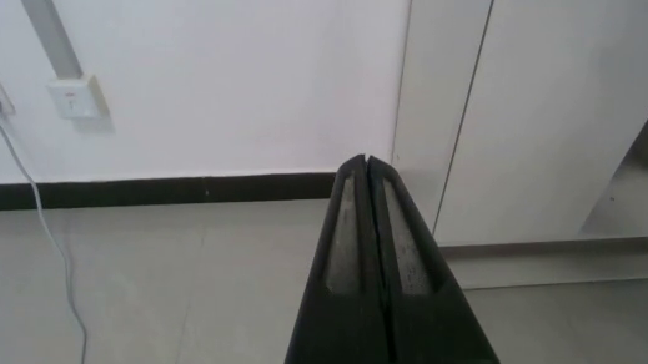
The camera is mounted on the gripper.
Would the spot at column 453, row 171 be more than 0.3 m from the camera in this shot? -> Yes
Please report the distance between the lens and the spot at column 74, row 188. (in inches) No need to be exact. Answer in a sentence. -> Along the camera's viewing axis, the spot at column 74, row 188 is 36 in out.
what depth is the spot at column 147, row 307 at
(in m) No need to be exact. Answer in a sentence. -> From where the picture was taken, the spot at column 147, row 307 is about 0.79 m away.
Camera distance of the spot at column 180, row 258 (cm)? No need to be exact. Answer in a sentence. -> The spot at column 180, row 258 appears at a camera distance of 87 cm.
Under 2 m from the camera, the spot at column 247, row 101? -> Yes
